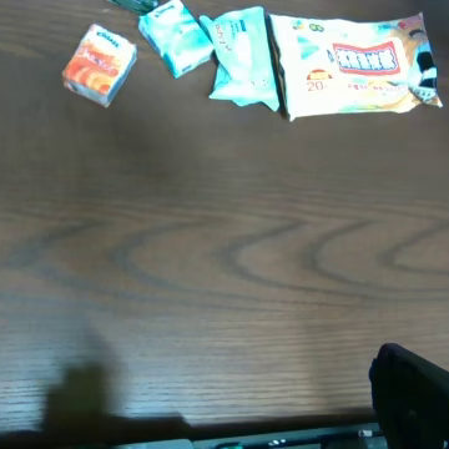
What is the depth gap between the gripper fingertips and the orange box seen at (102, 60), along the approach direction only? 14.8 in.
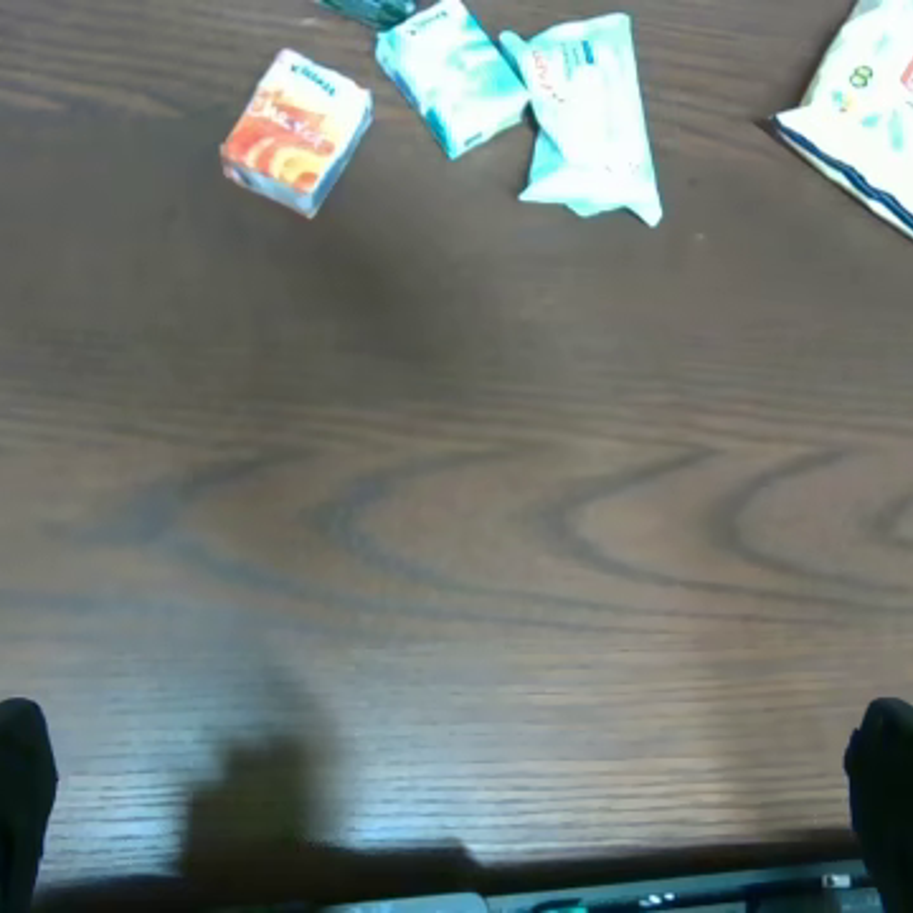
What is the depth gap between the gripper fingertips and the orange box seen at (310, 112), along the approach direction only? 15.2 in.
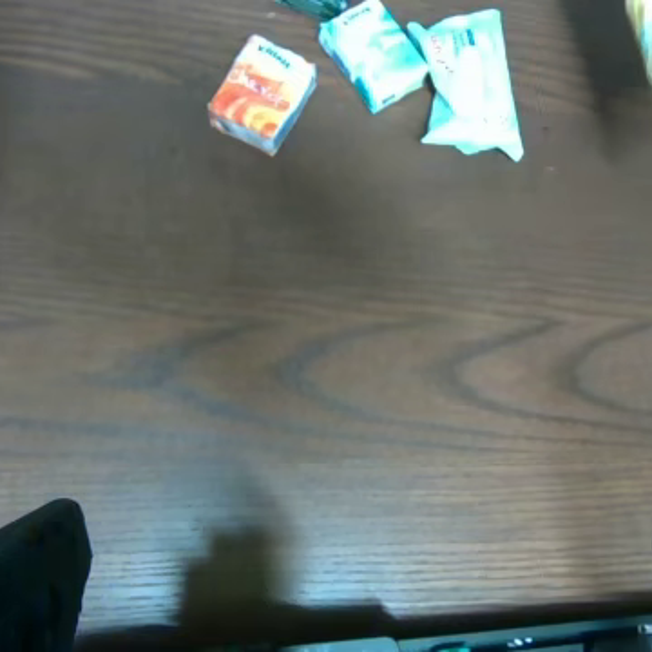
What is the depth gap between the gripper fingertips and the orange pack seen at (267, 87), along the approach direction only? 15.0 in.
